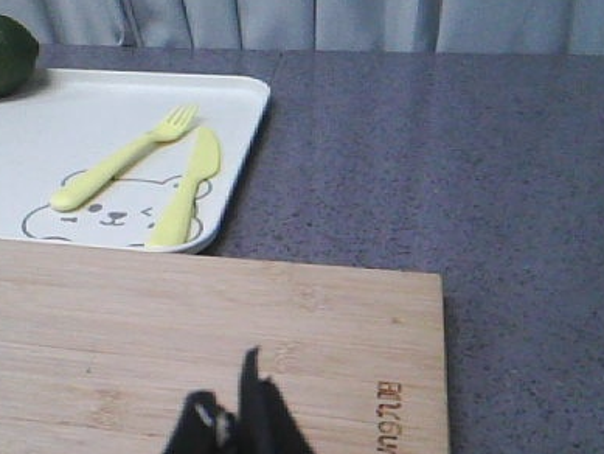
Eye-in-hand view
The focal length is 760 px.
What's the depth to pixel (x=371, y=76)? It's about 67.9 cm away.
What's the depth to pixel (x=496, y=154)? It's about 55.8 cm away.
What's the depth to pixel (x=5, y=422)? It's about 31.2 cm away.
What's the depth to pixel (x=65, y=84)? It's about 65.4 cm away.
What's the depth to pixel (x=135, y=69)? It's about 70.4 cm away.
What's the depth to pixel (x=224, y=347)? It's about 35.4 cm away.
